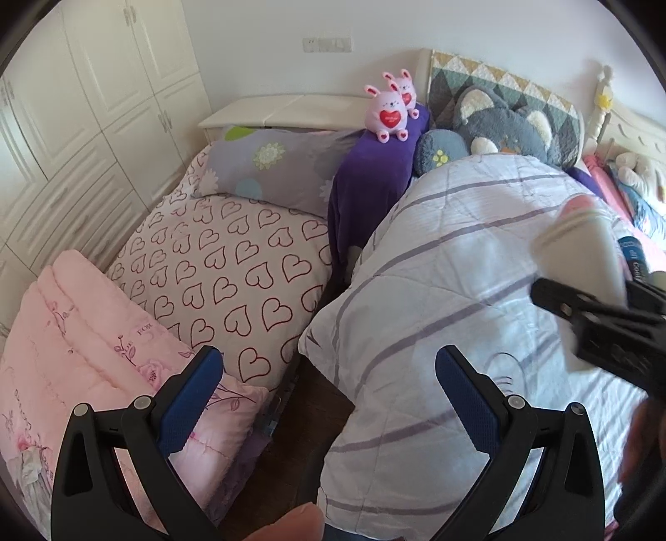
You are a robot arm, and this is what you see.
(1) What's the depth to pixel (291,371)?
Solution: 66.9 cm.
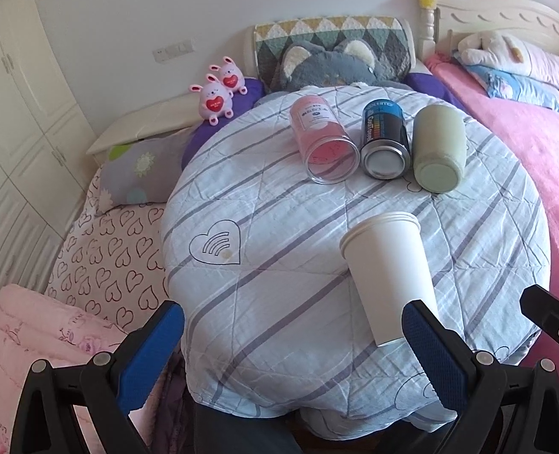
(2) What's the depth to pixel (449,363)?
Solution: 6.3 cm.
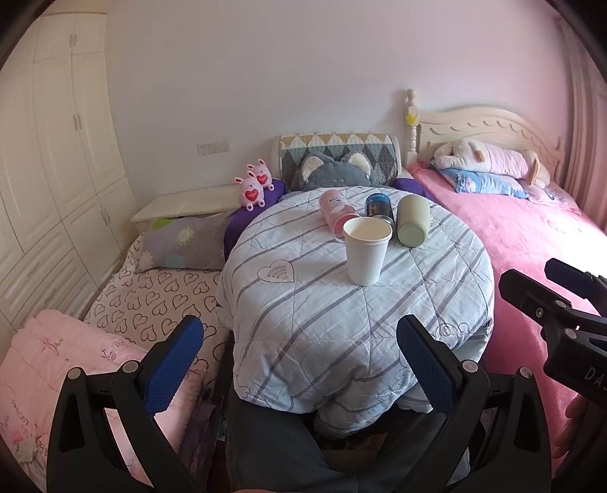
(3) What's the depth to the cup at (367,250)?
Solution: 31.5 cm.
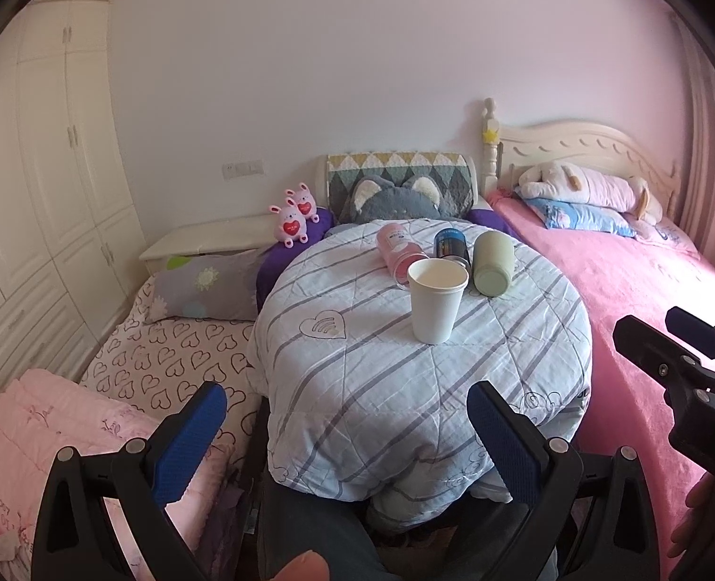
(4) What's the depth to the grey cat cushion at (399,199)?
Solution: 112.6 cm.
